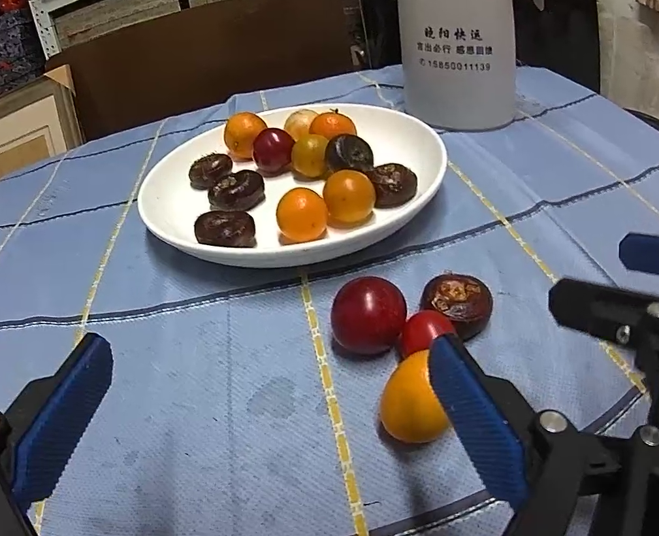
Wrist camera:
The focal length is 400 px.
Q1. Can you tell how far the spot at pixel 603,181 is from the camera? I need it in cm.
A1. 30.7 centimetres

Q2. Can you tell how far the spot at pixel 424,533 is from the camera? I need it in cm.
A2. 13.7 centimetres

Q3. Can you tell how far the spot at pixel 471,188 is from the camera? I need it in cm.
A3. 32.4 centimetres

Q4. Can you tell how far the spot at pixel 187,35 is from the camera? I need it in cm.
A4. 92.7 centimetres

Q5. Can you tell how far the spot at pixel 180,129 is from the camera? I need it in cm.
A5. 49.6 centimetres

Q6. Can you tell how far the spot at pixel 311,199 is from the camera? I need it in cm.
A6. 26.0 centimetres

